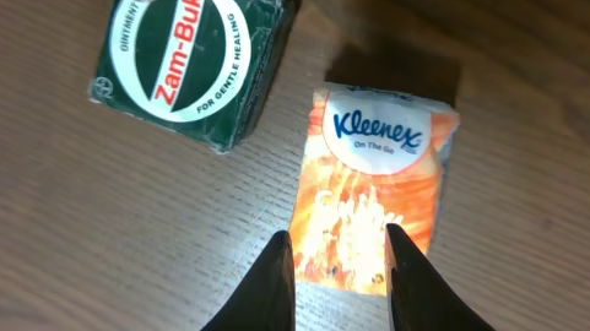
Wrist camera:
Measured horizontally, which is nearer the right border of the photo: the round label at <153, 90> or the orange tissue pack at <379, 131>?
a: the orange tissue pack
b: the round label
a

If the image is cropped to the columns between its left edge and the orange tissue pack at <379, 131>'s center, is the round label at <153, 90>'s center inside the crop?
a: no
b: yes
b

